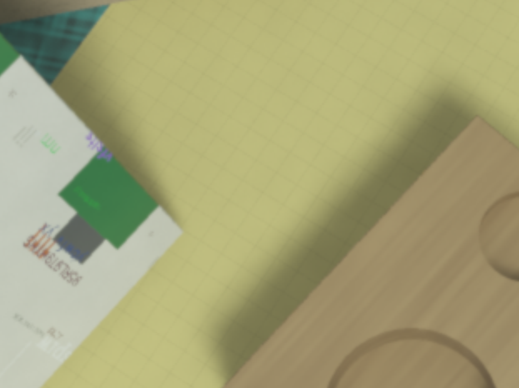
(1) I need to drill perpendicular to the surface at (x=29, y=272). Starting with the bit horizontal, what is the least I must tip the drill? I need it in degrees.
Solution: 14
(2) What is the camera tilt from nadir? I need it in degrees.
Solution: 18
